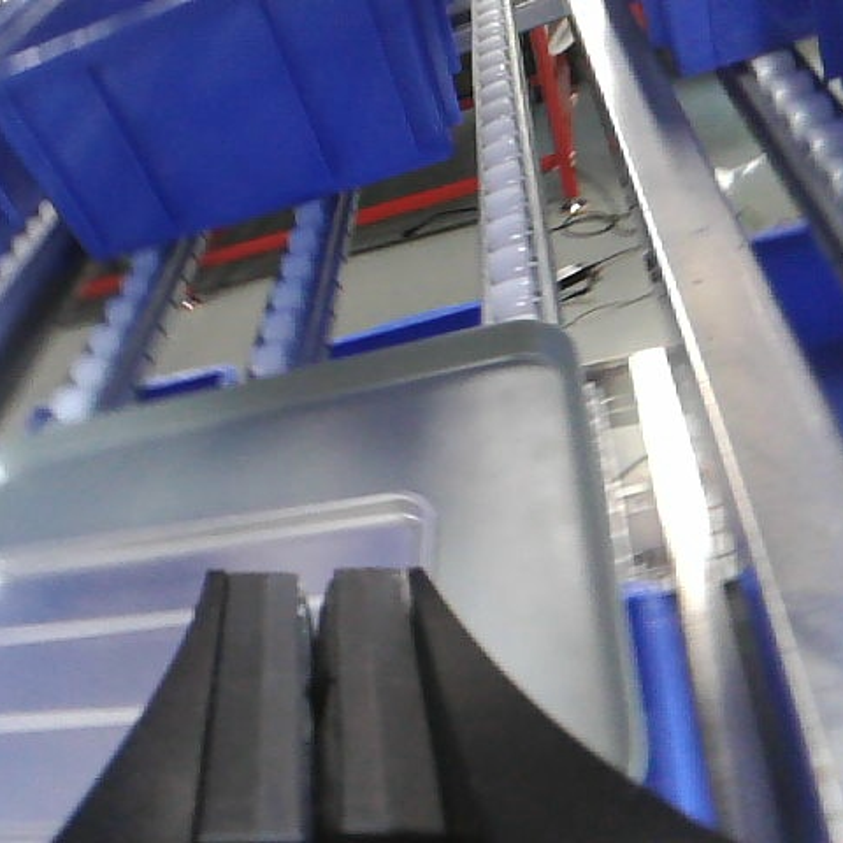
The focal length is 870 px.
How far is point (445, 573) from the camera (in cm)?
33.7
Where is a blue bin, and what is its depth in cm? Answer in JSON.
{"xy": [167, 122], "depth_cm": 64.7}
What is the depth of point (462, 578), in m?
0.33
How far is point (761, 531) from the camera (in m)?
0.27
